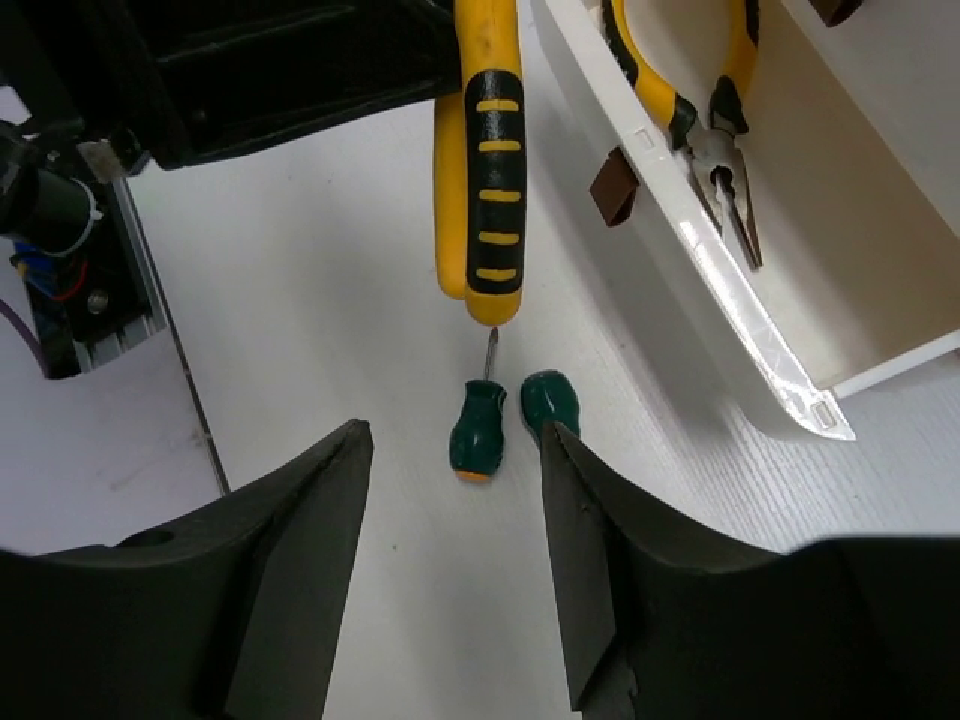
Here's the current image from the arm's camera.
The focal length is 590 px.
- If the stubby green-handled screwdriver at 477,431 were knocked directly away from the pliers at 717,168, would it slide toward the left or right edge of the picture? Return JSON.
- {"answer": "left"}
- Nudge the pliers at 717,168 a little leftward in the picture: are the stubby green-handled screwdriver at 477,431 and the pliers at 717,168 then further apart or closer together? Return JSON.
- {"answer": "closer together"}
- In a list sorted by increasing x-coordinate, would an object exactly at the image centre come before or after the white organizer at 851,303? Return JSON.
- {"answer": "before"}
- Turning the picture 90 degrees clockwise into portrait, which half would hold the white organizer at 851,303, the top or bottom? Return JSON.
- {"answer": "bottom"}
